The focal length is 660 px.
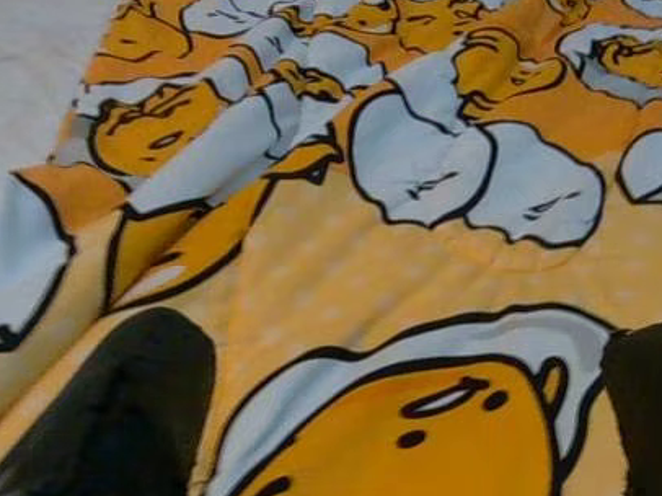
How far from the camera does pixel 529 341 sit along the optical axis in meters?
0.32

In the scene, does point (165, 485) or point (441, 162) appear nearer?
point (165, 485)

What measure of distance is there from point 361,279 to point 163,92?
0.981 ft

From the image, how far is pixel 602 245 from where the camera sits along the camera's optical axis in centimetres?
37.9

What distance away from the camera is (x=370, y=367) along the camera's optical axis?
309 millimetres

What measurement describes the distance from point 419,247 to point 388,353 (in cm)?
8.4

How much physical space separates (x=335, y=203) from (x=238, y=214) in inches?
2.36

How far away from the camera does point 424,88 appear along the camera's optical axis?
1.741ft

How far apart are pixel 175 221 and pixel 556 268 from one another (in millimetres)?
212

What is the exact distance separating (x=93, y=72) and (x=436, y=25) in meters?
0.34

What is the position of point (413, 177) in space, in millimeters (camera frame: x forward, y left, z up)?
(436, -54, 46)

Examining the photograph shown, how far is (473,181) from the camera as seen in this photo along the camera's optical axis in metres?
0.43

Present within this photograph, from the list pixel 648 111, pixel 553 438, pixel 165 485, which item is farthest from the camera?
pixel 648 111

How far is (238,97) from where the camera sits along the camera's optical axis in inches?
21.40

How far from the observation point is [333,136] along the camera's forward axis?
44.9 cm

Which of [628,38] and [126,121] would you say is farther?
[628,38]

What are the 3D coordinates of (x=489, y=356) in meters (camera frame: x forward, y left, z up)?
(0.312, -0.075, -0.052)

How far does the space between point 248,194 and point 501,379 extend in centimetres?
18.7

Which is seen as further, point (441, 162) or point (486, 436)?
point (441, 162)

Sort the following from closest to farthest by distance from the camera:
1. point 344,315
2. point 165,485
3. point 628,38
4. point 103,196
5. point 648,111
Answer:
point 165,485 → point 344,315 → point 103,196 → point 648,111 → point 628,38

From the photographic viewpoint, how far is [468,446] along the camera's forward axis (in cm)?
27.4

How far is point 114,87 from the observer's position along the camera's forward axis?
58.7 centimetres

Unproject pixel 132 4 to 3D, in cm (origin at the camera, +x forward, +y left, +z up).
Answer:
(76.4, 21.9, 26.9)
